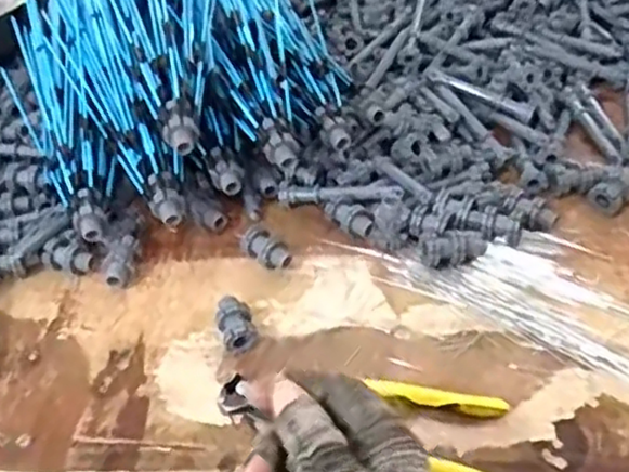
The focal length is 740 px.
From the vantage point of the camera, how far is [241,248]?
21.24 inches

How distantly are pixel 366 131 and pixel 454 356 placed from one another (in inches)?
8.95

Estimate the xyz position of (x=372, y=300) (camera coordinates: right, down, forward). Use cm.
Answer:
(4.0, 4.4, 50.7)

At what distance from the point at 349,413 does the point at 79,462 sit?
19.1 cm

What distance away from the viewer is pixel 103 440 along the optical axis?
0.440m

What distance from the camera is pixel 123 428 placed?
44.3cm

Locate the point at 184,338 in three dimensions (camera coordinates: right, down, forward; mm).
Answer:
(-87, 69, 494)

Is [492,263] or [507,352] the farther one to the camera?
[492,263]

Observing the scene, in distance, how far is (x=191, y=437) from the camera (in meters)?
0.435

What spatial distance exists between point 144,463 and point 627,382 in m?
0.289

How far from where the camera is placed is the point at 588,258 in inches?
20.46

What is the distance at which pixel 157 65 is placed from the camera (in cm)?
53.3

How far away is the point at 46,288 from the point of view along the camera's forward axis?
539 mm

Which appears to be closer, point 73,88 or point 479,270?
point 479,270

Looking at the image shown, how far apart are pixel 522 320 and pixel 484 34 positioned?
333mm

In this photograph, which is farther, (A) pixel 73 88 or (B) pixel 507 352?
(A) pixel 73 88

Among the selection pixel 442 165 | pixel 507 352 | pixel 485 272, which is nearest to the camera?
pixel 507 352

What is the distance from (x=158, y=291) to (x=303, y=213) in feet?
0.421

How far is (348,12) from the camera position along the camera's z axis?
2.538ft

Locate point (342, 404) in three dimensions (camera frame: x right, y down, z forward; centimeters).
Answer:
(1.3, 7.5, 33.1)

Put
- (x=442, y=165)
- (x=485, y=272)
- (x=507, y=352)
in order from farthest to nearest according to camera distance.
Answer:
(x=442, y=165) → (x=485, y=272) → (x=507, y=352)

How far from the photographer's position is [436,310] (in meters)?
0.495

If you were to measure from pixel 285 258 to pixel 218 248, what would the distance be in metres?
0.063
